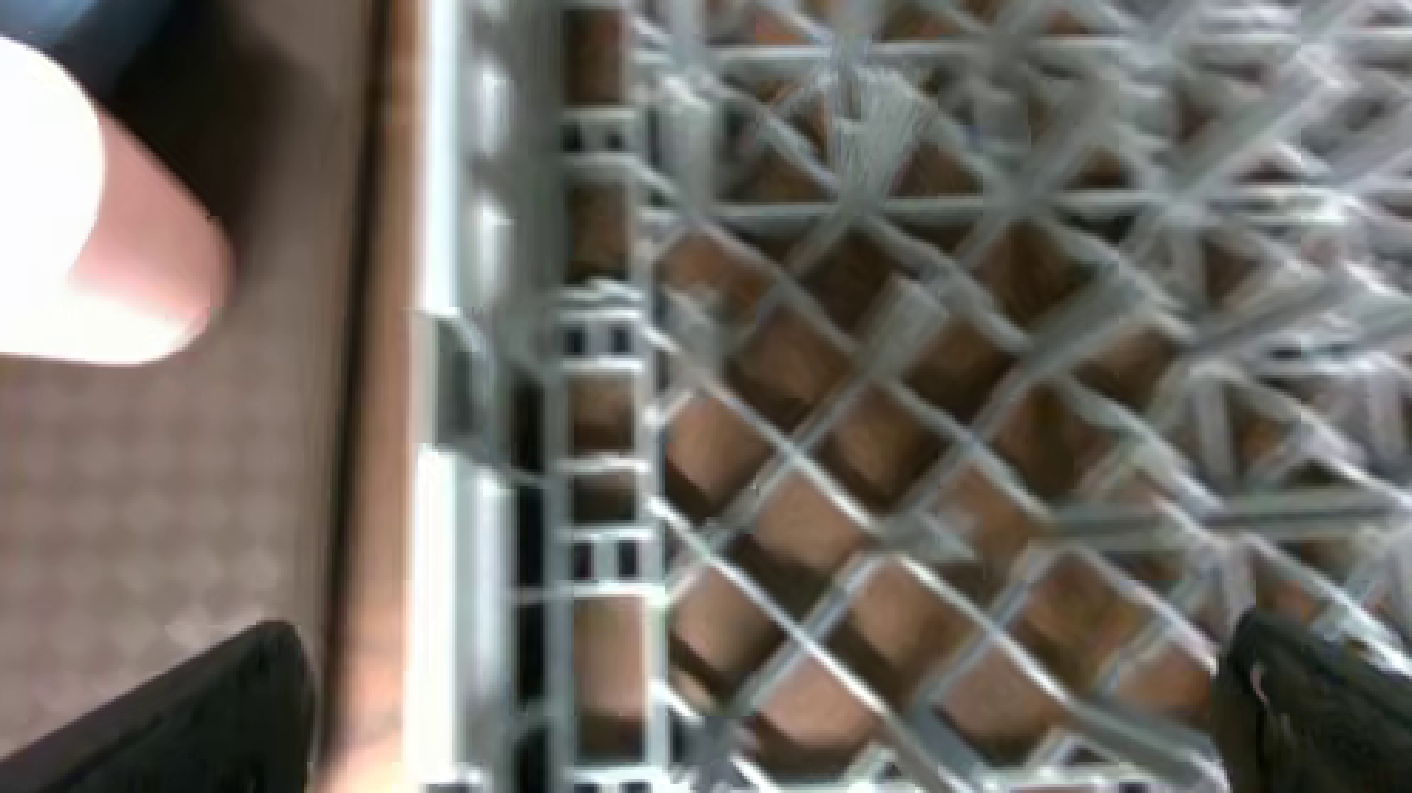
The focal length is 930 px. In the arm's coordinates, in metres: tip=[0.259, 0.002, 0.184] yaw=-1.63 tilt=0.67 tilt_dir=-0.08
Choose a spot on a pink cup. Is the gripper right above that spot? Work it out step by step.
Pink cup: at (32, 240)
Where the gripper would land: (735, 626)
Offset right in the picture ≈ -0.167 m
Offset up in the picture ≈ 0.088 m
Picture right, in the arm's axes = (cos(yaw), sin(yaw)) = (cos(-1.63), sin(-1.63)) = (-0.059, -0.998)
Picture up, in the arm's axes = (-sin(yaw), cos(yaw)) = (0.998, -0.059)
Move = offset right × picture right + offset up × picture up = -0.167 × (-0.059, -0.998) + 0.088 × (0.998, -0.059) = (0.098, 0.161) m
Target = tip + move = (0.259, 0.002) + (0.098, 0.161) = (0.357, 0.163) m
Length of the move = √(0.098² + 0.161²) = 0.188 m
Lined up (within 0.02 m)? 0.188 ≥ 0.02, so no
